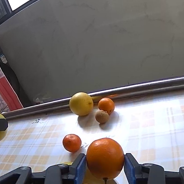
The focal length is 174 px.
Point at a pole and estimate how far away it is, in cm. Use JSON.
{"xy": [175, 79], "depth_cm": 37.5}
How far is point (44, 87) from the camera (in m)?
1.678
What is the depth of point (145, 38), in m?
1.219
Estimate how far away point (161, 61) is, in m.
1.308
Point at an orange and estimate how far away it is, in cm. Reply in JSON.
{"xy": [105, 161], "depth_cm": 13.0}
